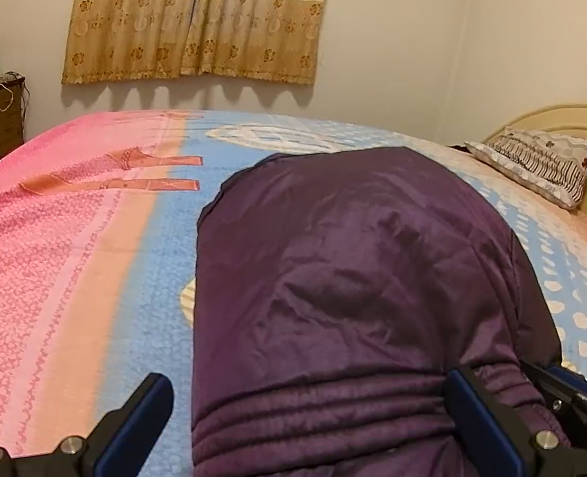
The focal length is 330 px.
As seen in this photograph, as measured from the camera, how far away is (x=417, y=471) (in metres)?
0.073

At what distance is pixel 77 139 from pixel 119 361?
23.84 inches

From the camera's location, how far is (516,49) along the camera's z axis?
1.147 meters

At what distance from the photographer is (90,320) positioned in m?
0.192

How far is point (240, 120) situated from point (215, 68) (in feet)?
2.829

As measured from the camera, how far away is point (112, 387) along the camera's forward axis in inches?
6.01

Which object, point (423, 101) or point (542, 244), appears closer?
point (542, 244)

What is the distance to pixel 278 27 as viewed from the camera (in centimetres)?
142.2

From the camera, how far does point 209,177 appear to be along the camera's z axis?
1.465 ft

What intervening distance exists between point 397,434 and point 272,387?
42 millimetres

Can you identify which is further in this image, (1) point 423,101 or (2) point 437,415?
(1) point 423,101

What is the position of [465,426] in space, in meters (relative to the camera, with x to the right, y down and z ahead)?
(0.055, 0.058, 0.080)

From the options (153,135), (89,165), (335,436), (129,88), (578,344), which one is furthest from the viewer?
(129,88)

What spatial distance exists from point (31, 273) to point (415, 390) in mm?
298

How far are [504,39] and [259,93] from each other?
1.363m

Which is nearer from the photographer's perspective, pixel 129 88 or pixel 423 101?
pixel 129 88

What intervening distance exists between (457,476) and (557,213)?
102.4 cm

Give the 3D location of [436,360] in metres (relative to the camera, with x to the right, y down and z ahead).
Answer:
(0.052, 0.043, 0.104)

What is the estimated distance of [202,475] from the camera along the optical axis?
79mm

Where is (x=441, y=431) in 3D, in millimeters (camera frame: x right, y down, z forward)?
(50, 62, 86)

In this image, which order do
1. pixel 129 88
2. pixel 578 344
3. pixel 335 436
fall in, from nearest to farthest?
pixel 335 436 < pixel 578 344 < pixel 129 88

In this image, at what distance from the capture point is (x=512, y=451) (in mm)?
56

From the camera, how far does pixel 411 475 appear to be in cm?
7.2
